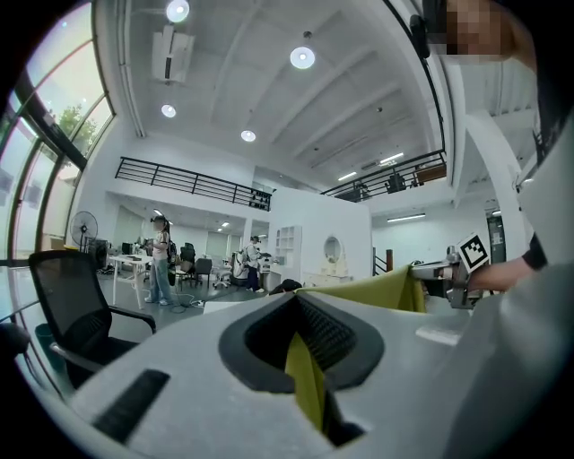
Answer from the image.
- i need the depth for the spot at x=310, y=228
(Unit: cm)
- 343 cm
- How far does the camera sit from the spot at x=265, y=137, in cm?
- 543 cm
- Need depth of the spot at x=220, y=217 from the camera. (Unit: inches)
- 194 in
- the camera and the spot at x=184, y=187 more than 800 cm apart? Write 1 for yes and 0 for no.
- 0
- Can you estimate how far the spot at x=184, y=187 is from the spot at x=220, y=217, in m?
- 1.70 m
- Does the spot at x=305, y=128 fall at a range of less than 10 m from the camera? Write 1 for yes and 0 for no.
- 1
